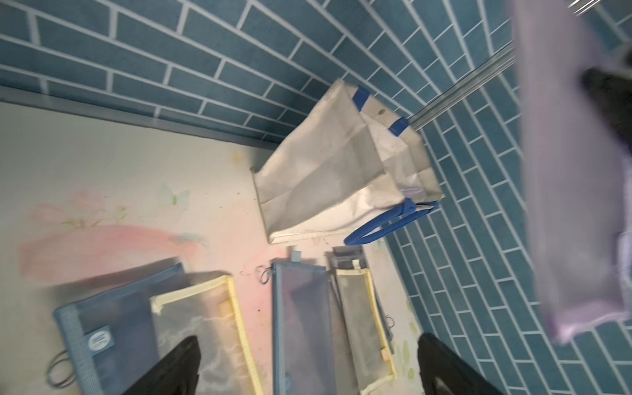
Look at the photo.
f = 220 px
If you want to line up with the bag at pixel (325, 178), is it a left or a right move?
right

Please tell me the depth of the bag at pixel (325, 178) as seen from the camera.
35 cm

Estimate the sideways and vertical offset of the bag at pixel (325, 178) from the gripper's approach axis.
3 cm right; 3 cm down

